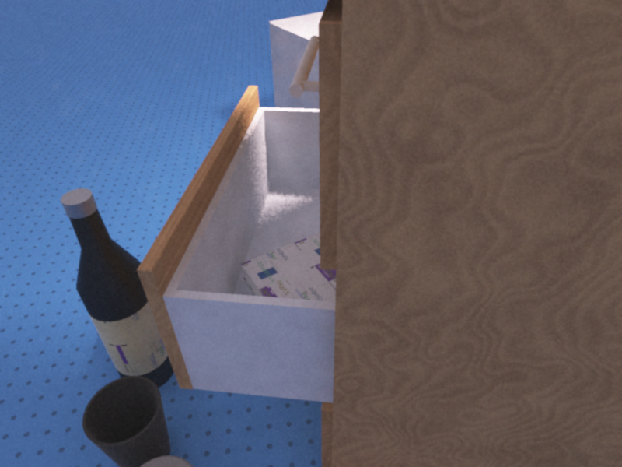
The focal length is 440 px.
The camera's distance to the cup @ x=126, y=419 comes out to 0.538 metres.
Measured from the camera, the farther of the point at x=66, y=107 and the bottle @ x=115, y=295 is the point at x=66, y=107.
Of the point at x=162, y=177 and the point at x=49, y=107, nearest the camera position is the point at x=162, y=177.
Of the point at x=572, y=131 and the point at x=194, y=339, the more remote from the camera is the point at x=194, y=339.
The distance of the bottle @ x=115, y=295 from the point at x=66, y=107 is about 1.136 metres.
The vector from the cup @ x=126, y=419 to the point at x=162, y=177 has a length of 0.638 metres.
